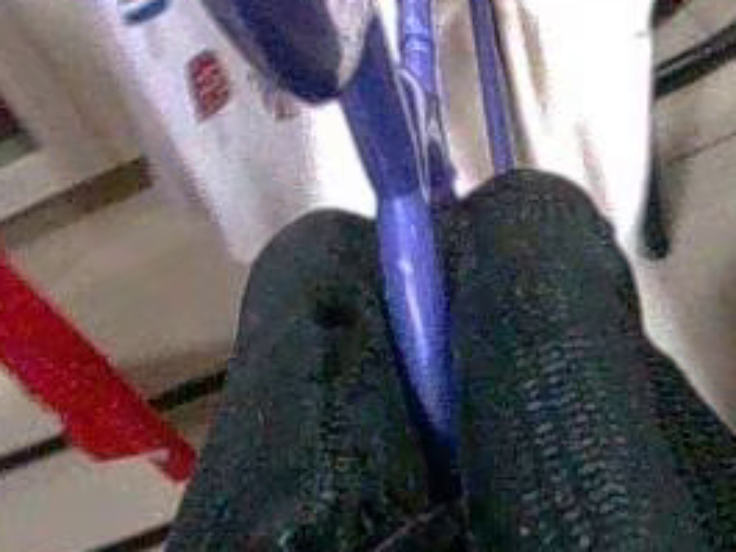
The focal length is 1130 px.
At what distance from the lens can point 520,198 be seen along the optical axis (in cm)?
8.6

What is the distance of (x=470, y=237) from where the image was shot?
83 mm

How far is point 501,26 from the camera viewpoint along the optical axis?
0.451 feet

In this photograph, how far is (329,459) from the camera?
0.07 m

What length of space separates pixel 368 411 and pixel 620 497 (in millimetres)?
16

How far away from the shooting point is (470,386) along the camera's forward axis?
0.07 m

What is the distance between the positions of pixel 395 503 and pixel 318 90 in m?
0.03

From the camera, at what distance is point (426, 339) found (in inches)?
2.98

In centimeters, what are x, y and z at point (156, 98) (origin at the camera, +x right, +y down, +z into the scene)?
(-14.8, -12.5, 77.7)

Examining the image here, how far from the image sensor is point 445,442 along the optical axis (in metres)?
0.07

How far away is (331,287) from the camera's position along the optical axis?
0.08 metres

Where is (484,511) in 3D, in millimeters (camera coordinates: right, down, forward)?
(6, 13, 64)

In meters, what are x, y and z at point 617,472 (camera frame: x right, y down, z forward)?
(0.013, 0.010, 0.062)

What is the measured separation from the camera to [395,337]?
0.08m
